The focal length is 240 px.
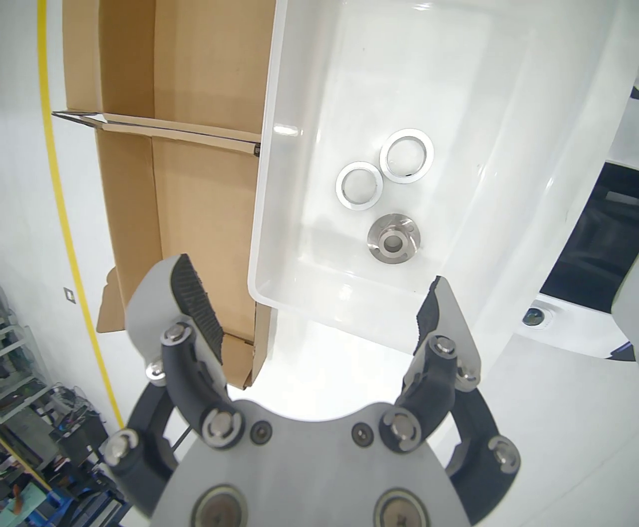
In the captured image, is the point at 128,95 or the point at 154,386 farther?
the point at 128,95

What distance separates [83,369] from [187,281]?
3214 millimetres

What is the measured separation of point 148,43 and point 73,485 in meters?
4.607

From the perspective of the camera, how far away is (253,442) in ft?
0.189

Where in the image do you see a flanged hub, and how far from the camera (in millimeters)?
(395, 242), 254 millimeters

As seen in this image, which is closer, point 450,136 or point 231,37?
point 450,136

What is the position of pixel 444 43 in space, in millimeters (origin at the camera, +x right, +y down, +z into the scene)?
(117, -197, 195)

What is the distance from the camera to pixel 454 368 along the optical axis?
7.5cm

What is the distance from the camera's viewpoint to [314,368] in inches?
14.79

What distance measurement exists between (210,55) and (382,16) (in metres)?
0.187

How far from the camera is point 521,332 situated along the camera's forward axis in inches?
22.84

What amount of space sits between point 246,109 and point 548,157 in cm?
30.7

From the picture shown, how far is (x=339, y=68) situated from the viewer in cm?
22.5

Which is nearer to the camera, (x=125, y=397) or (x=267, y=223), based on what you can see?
(x=267, y=223)

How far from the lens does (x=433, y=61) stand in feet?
0.664

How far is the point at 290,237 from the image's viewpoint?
28.2cm

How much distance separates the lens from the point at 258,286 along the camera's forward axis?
23.6cm

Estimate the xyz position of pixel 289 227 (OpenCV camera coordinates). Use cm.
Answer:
(-2.5, -4.5, 27.3)
